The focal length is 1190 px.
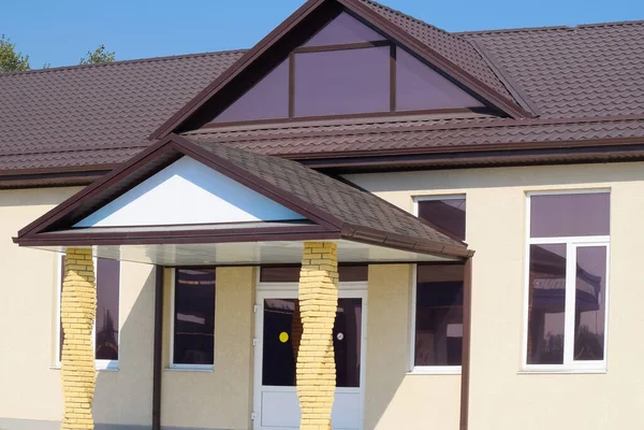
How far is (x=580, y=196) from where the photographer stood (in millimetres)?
14664

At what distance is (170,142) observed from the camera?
44.2 feet

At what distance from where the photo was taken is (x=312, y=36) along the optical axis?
16.9m

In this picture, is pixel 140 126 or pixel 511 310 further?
pixel 140 126

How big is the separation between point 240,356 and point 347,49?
4533 mm

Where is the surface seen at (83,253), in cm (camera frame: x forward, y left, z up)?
(1444, 290, -46)

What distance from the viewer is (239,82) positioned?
1716cm

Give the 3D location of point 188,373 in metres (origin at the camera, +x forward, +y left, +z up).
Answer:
(16.86, 1.90, -2.25)

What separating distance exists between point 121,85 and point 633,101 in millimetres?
9468

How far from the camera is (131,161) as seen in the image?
44.6 feet

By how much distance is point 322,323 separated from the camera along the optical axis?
1288cm

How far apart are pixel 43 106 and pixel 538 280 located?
32.5ft

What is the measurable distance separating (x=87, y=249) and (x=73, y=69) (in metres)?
8.73

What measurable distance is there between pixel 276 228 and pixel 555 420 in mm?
4405

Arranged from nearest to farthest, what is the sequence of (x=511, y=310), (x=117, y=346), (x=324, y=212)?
1. (x=324, y=212)
2. (x=511, y=310)
3. (x=117, y=346)

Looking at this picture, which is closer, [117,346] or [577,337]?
[577,337]

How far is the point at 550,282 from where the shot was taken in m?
14.8

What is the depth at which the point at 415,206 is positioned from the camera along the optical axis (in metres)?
15.6

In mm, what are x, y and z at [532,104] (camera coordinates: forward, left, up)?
(15688, -2786, 1453)

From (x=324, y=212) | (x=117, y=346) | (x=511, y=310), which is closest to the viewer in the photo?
(x=324, y=212)

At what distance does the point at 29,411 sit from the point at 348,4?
7639 millimetres

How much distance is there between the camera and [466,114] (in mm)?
15914
